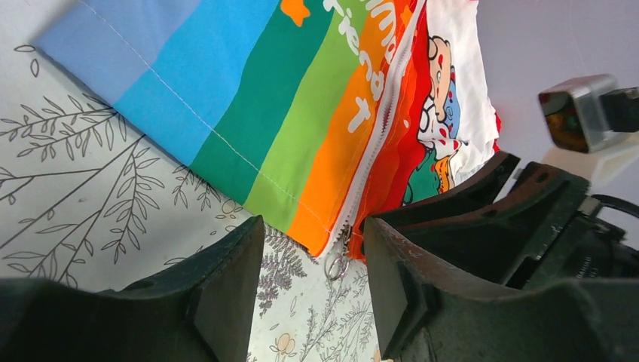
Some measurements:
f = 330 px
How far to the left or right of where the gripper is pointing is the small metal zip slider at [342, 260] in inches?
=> 0.7 right
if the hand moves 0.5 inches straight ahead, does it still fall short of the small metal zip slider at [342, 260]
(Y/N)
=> Y
